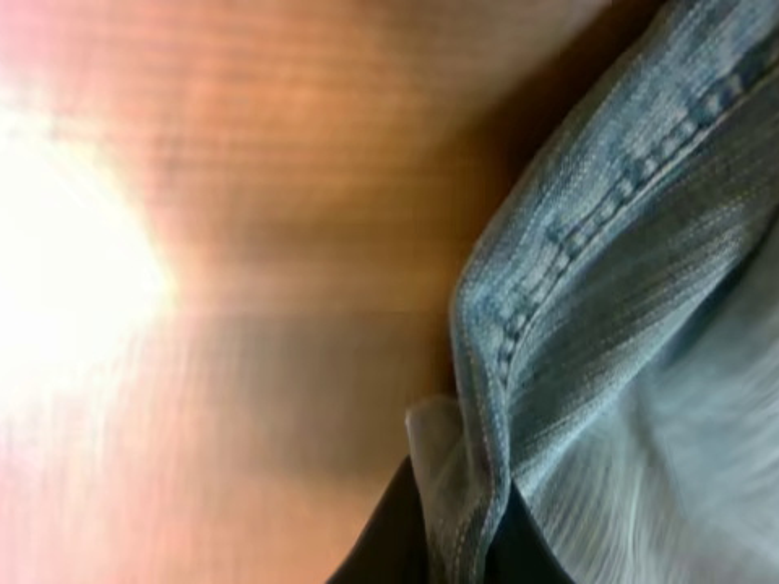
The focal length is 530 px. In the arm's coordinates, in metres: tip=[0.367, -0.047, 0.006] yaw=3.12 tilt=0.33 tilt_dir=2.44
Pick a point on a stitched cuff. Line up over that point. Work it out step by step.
Stitched cuff: at (546, 255)
Where the gripper would land: (437, 429)
Error right in the image ~ 0.019 m
Error up in the image ~ 0.037 m
Image right, in the arm's axes = (cos(yaw), sin(yaw)) = (cos(3.12), sin(3.12)) = (-1.000, 0.022)
Image up, in the arm's axes = (-sin(yaw), cos(yaw)) = (-0.022, -1.000)
Move = error right * image right + error up * image up = 0.019 * (-1.000, 0.022) + 0.037 * (-0.022, -1.000) = (-0.020, -0.037) m
Target = tip + move = (0.367, -0.047) + (-0.020, -0.037) = (0.347, -0.084) m
Length of the move = sqrt((-0.020)**2 + (-0.037)**2) = 0.042 m
Lined up before the move (within 0.02 m)? 0.042 >= 0.02, so no
